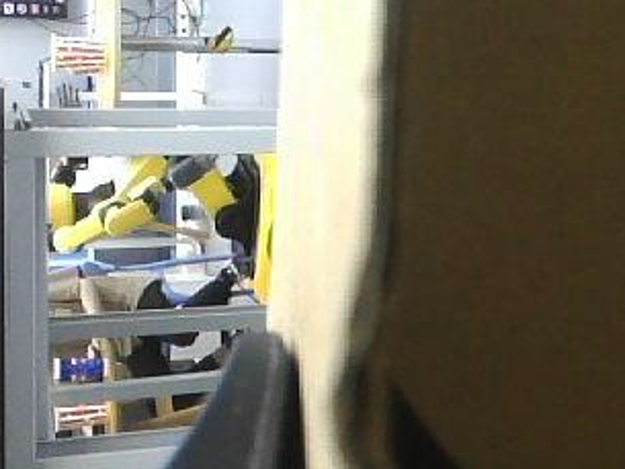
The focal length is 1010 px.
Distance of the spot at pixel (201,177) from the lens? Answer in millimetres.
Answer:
Approx. 3461 mm.
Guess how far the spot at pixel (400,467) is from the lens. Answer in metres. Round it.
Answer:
Approx. 0.09 m.
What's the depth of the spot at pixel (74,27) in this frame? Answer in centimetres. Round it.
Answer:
Approx. 502 cm.
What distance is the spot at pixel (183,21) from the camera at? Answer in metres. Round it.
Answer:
Approx. 4.94 m.
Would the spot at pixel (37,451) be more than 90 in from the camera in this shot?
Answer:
No.
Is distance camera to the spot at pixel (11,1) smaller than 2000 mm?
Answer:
No.
